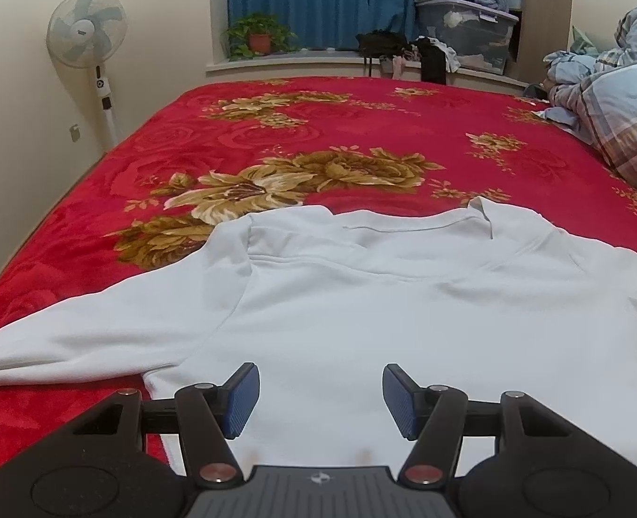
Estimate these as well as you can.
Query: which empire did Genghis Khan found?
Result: the Mongol Empire
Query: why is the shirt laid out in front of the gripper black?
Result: it's white, not black
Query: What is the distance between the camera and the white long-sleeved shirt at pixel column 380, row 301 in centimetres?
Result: From the lens, the white long-sleeved shirt at pixel column 380, row 301 is about 28.5 cm away.
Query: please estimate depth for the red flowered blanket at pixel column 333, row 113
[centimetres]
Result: Relative to the camera, the red flowered blanket at pixel column 333, row 113 sits at a depth of 86.8 cm.
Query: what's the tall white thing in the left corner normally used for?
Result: blowing air to cool a room
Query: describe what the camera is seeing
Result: A black two-fingered gripper is over a light-colored top spread on a bed with a floral cover, with a fan, a potted plant and a storage bin in the background.
